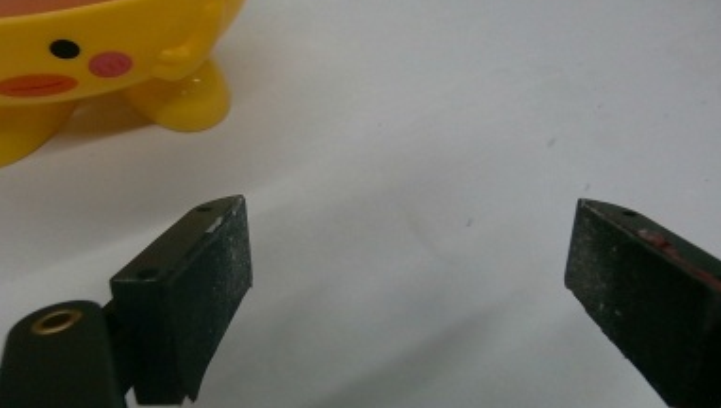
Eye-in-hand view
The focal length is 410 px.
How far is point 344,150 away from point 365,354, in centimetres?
~7.1 centimetres

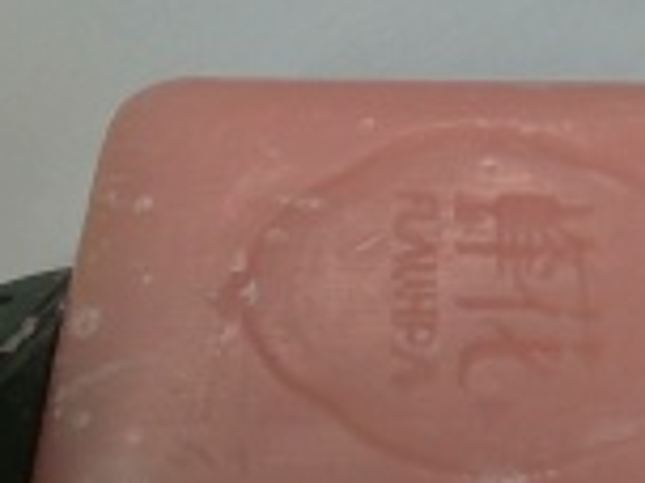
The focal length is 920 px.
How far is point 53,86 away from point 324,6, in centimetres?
~4.6 centimetres

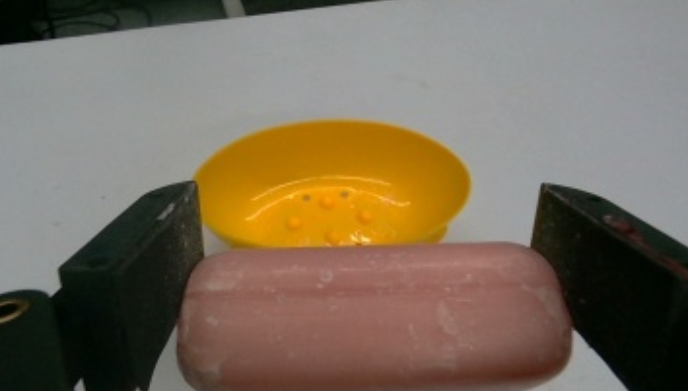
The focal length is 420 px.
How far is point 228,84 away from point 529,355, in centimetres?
~28.2 centimetres

